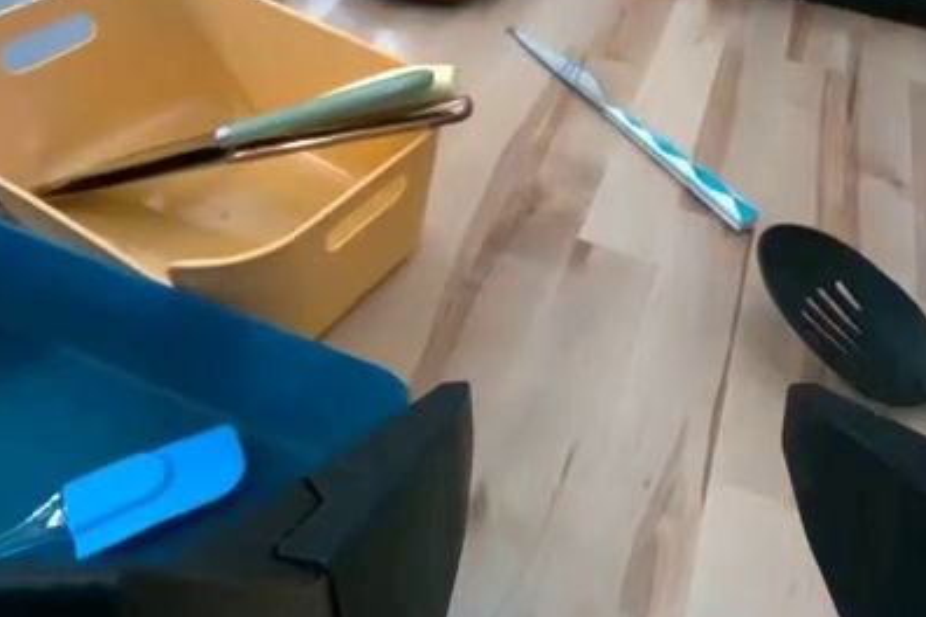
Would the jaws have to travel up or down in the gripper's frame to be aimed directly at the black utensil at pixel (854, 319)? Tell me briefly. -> Move down.
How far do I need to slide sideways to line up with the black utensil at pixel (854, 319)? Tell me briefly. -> About 12.6 cm right.
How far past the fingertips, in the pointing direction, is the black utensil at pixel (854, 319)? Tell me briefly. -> Something like 23.2 cm.
